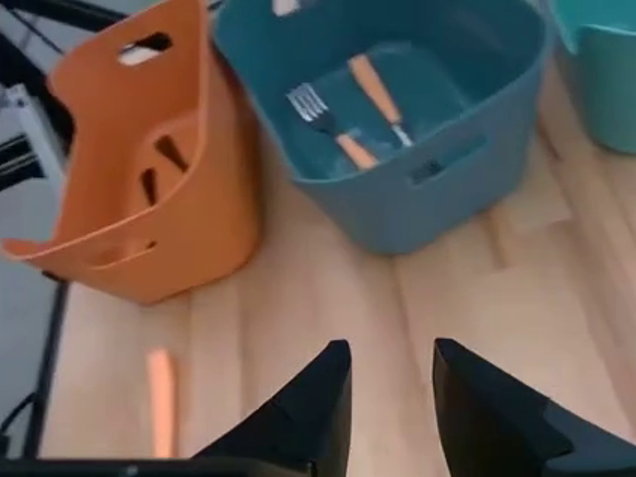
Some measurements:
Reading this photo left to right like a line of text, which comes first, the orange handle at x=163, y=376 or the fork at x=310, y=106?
the orange handle

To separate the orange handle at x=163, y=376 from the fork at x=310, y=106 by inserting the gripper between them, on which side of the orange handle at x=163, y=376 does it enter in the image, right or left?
right

